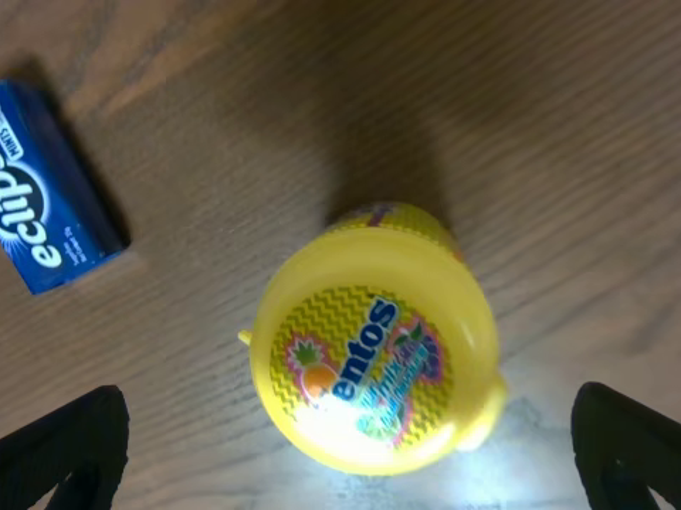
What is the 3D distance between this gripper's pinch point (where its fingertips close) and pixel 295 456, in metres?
0.13

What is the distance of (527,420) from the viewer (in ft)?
0.62

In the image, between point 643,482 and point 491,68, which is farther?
point 491,68

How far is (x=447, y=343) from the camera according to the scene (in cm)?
9.1

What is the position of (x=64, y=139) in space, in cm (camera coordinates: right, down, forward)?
(-11.4, -4.8, 18.9)

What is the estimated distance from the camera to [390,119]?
0.565 feet

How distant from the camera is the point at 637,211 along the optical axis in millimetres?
165

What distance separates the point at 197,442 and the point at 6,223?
0.407 ft

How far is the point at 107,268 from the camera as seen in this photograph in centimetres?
20.3

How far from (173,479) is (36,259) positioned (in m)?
0.12

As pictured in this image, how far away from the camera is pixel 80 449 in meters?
0.08

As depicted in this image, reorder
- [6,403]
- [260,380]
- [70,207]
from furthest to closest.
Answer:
[6,403]
[70,207]
[260,380]

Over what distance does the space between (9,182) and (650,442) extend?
0.21 meters

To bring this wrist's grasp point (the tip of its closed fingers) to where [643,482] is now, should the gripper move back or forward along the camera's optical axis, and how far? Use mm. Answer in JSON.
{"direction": "back", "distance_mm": 23}

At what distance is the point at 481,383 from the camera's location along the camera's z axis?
0.309 ft

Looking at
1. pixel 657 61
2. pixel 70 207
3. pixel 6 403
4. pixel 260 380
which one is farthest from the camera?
pixel 6 403

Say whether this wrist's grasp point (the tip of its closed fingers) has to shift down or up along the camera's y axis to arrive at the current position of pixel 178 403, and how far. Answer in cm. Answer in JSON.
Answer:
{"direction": "down", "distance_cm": 3.4}

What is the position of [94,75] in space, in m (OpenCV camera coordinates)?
(-0.100, -0.073, 0.186)

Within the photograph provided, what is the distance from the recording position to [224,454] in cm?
21.3

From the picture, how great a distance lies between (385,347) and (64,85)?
18.0cm

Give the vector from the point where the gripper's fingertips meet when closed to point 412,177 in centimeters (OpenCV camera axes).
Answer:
(2.7, -6.4, 8.0)

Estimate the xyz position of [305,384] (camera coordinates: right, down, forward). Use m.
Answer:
(-0.007, 0.027, 0.096)

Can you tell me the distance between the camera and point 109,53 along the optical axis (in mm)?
183

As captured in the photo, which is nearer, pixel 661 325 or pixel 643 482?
pixel 643 482

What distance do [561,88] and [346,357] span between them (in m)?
0.13

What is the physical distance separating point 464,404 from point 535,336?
10.1 cm
